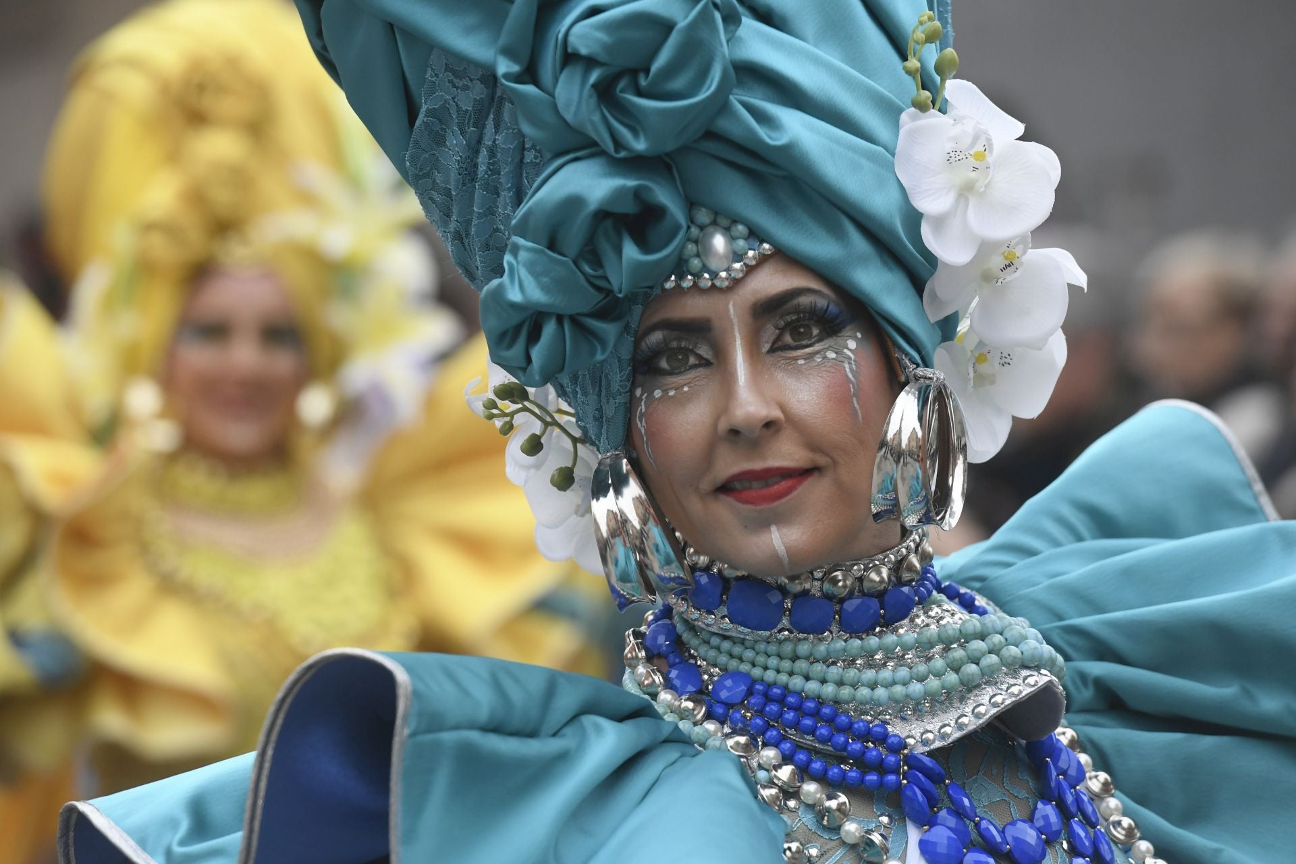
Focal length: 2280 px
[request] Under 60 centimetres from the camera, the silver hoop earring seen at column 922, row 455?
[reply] No
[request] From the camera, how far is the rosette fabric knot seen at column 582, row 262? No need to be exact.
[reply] Roughly 112 centimetres.
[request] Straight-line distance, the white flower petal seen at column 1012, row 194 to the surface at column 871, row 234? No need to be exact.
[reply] Approximately 8 centimetres.
